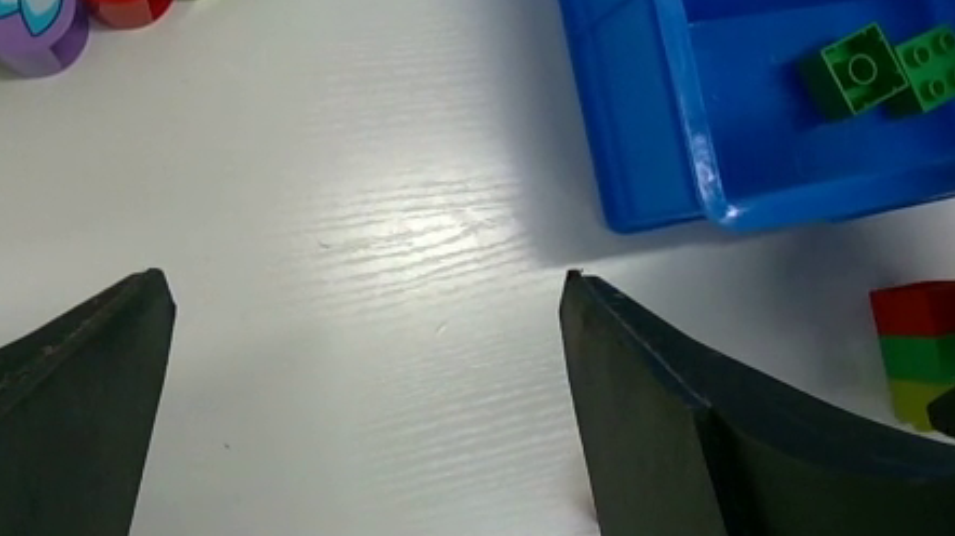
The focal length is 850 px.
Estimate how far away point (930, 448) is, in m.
0.072
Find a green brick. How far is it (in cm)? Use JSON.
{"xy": [856, 74], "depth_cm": 37.3}
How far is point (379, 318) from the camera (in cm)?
33.2
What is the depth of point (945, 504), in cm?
4.6
